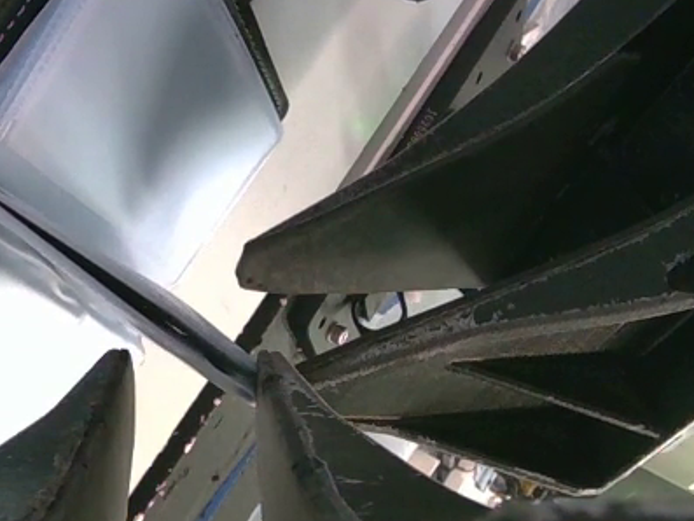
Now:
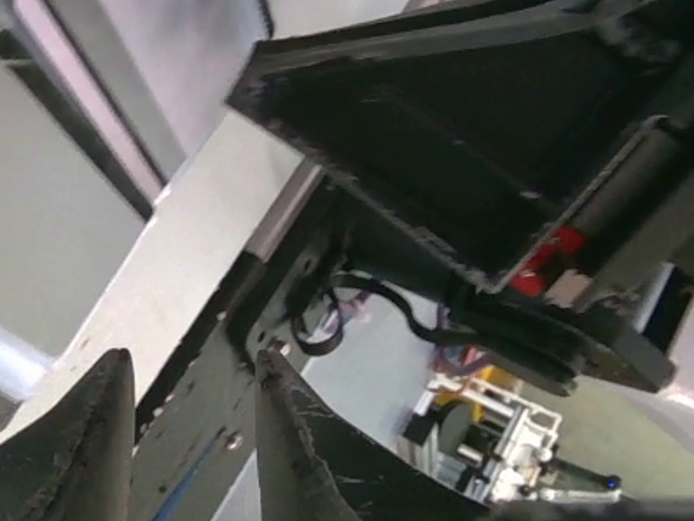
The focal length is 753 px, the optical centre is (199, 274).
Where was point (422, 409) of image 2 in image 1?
hidden
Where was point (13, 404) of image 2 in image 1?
hidden
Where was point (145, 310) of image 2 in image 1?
[212, 302]
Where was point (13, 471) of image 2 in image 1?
on the gripper
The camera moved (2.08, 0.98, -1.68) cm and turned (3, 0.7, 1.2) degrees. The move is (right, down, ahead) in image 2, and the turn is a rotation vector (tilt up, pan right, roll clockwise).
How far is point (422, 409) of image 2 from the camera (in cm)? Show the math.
Match in image 1: hidden, so can't triangulate
Depth by eye ≈ 80.2 cm
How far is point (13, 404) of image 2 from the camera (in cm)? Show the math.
Match in image 1: hidden, so can't triangulate
Depth by eye ≈ 21.7 cm
